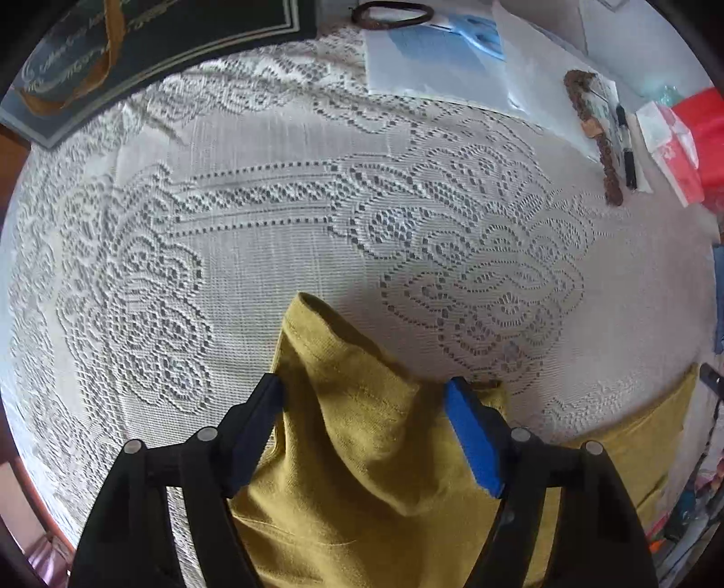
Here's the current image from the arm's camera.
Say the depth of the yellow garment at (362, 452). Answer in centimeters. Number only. 10.6
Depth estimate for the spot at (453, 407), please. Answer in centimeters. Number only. 10.2
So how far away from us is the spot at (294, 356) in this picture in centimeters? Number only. 11.2
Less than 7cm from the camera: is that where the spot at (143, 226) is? no
